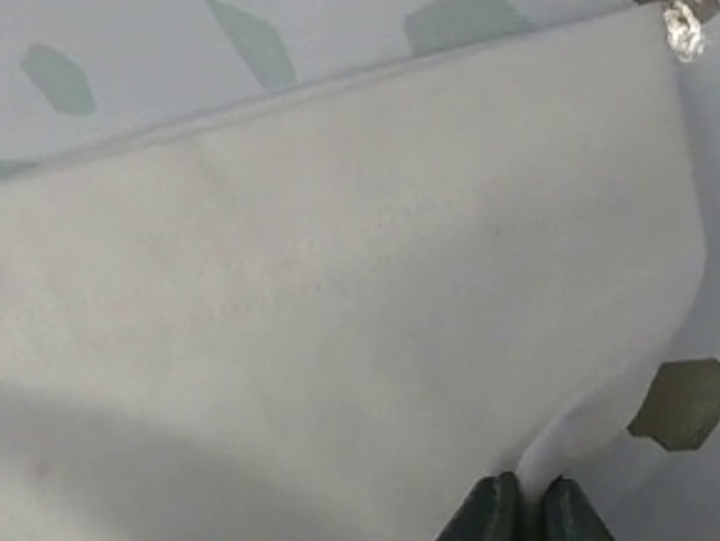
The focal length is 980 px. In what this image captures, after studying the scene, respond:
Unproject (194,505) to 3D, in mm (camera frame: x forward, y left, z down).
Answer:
(156, 25, 37)

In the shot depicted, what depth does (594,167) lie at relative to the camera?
0.450 ft

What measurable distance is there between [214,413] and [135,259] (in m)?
0.03

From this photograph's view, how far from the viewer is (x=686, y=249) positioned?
136 mm

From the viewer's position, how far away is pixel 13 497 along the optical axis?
161 millimetres

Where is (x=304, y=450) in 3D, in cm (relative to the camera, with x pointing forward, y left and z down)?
(15.1, 0.8, 2.8)

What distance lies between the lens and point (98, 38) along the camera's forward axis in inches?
5.86

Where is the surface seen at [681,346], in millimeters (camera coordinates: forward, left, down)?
(139, -47, 11)

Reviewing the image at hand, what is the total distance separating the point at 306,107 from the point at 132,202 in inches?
1.15

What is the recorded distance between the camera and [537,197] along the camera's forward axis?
0.14 m

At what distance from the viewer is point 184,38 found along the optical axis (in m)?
0.15

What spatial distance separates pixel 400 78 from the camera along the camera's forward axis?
14.1 cm

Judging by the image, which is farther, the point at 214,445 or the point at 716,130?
the point at 214,445

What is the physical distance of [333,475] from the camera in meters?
0.15

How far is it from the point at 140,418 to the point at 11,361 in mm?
21

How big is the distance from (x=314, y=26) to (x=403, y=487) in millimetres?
68

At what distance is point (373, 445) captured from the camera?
0.15 m

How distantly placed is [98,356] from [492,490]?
63 millimetres

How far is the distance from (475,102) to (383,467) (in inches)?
2.20
